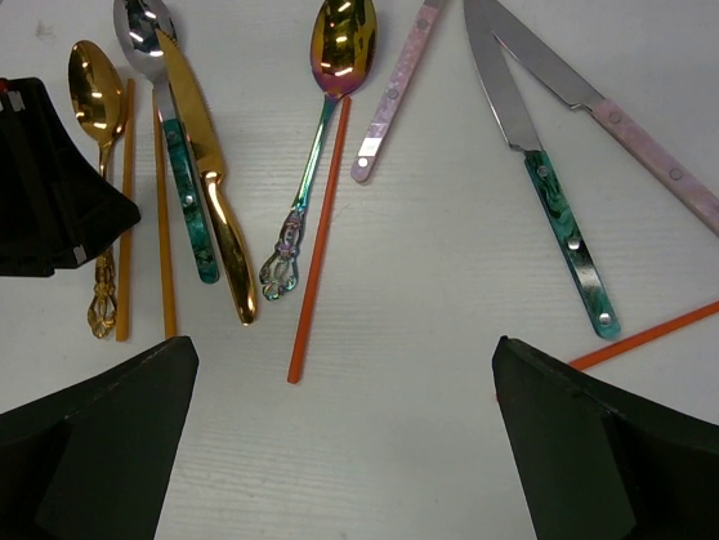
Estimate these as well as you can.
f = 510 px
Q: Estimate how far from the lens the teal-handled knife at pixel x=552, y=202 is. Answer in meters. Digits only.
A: 0.297
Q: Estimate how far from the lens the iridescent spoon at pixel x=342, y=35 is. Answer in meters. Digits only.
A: 0.305
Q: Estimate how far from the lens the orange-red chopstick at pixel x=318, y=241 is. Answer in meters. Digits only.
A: 0.325
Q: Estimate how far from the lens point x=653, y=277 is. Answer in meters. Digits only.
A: 0.292
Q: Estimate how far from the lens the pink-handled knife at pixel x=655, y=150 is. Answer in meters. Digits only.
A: 0.289
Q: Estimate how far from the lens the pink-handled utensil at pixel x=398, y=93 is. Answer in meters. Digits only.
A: 0.317
